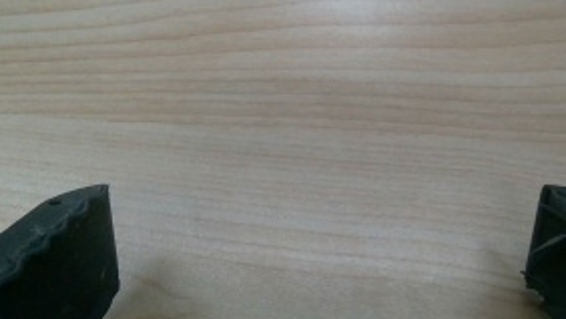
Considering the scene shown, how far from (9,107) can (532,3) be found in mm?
168

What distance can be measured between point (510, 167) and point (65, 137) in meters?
0.12

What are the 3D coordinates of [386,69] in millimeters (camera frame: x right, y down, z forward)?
(31, -27, 132)

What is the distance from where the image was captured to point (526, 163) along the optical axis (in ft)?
0.38

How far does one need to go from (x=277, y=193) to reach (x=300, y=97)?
0.103ft

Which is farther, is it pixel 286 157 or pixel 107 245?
pixel 286 157

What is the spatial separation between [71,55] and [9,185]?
0.152ft

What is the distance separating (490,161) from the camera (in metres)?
0.12

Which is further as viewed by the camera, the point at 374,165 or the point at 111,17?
the point at 111,17

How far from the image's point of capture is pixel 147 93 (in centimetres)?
13.0

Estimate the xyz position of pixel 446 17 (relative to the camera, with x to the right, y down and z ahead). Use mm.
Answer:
(53, -46, 141)

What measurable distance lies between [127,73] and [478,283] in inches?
4.46

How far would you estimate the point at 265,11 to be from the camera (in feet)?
0.48

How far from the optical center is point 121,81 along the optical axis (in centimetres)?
13.3

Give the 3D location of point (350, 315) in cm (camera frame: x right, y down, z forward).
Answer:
(1.5, 3.5, 9.7)

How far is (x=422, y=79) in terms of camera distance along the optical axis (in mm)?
129

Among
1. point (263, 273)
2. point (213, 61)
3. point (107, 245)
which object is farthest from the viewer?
point (213, 61)

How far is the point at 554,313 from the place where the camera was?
8.1 cm

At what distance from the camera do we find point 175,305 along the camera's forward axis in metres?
0.10

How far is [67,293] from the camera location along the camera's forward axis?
0.07 m

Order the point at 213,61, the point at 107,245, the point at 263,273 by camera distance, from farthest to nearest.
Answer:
the point at 213,61 → the point at 263,273 → the point at 107,245

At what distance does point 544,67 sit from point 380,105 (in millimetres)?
52

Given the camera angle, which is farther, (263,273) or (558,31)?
(558,31)
